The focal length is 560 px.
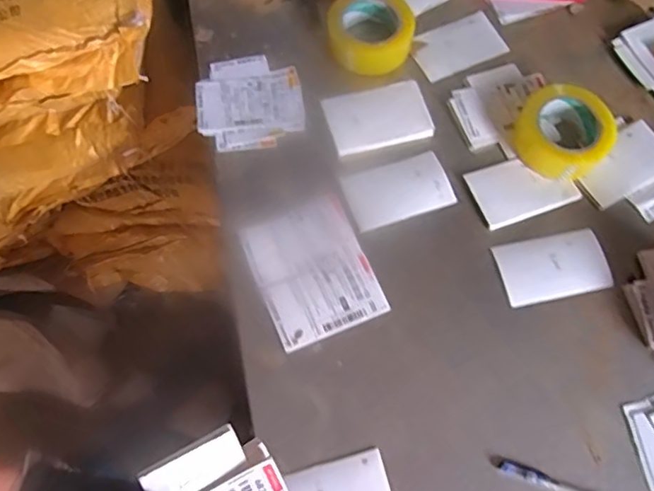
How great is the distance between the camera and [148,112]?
87.8cm

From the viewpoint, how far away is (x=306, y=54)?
0.758 metres

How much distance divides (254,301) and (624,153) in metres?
0.496

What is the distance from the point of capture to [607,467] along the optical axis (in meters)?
0.582

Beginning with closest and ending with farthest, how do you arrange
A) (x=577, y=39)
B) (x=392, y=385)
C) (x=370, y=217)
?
(x=392, y=385)
(x=370, y=217)
(x=577, y=39)

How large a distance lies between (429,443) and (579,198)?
0.352 metres

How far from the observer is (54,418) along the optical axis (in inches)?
50.42

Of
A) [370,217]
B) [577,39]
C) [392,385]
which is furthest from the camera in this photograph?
[577,39]

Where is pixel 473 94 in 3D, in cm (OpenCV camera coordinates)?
(19.3, -19.9, 74.0)

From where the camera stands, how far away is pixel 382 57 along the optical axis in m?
0.738

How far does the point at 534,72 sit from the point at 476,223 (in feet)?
0.790

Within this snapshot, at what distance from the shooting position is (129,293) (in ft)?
4.376

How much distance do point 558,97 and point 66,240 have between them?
2.959 feet

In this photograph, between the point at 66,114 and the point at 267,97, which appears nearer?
the point at 267,97

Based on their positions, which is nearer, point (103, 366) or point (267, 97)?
point (267, 97)

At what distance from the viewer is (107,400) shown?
1.312 meters

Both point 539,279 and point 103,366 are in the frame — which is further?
point 103,366

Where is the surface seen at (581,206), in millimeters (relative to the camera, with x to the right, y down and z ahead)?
(314, -47, 692)

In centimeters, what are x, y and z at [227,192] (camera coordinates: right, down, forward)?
(-12.4, -6.6, 69.5)

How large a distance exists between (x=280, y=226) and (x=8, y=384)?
36.98 inches

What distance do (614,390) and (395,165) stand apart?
355 millimetres

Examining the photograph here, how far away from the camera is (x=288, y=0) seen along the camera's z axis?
791 millimetres

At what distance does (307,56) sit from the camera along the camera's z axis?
0.756 meters
